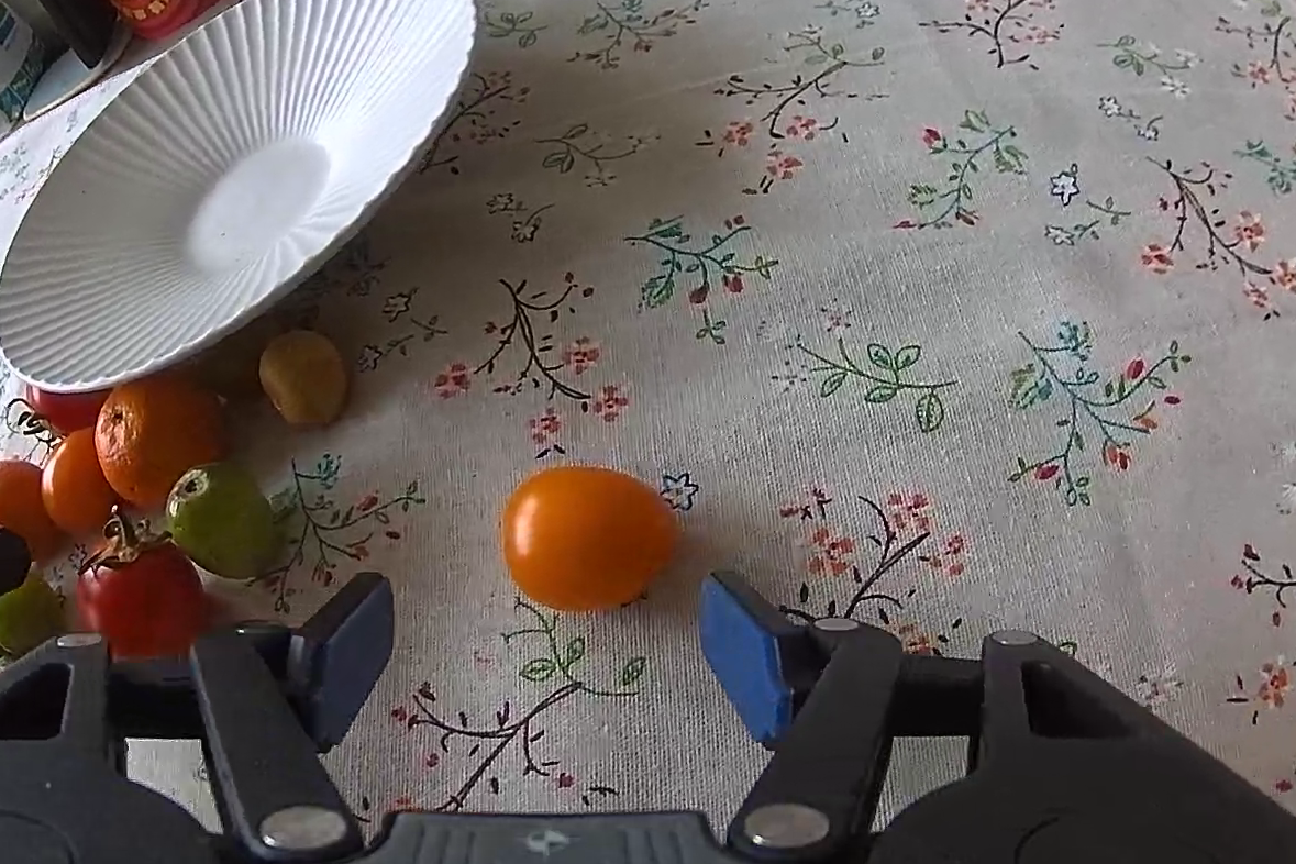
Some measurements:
**How far from the camera would you say the smooth oval orange tomato at (589, 536) is, in metres?**
The camera is 0.166 m from the smooth oval orange tomato at (589, 536).

**will need to grip the smooth oval orange tomato at (589, 536), how wide is it
Measure in metres.**
Just about 0.037 m.

**Given the white plate at (253, 150) and the green fruit at (217, 512), return the one closer to the camera.**
That's the green fruit.

**I want to know how far the red tomato at (143, 596) is from the camera. Measure in metres.**
Roughly 0.186 m.

